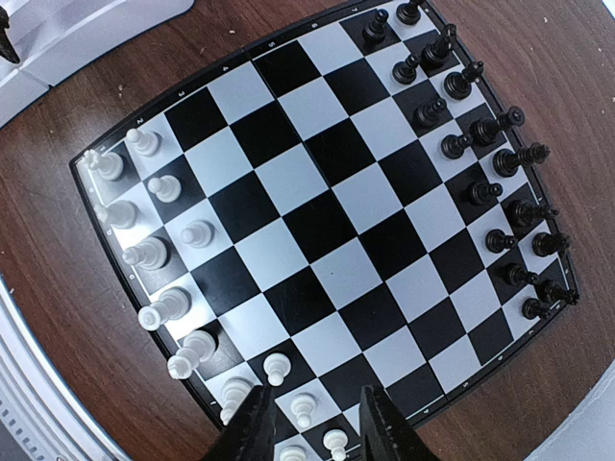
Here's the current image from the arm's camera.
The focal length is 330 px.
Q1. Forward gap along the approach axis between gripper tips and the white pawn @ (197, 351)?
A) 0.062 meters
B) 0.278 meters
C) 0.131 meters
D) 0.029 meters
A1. A

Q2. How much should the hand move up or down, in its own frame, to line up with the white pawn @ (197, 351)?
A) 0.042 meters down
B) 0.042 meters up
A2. A

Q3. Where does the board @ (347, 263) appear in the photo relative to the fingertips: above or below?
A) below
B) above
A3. B

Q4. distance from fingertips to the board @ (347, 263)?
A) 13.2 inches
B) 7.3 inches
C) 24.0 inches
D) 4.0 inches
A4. D

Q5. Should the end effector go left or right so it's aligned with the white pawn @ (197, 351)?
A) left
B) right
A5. A

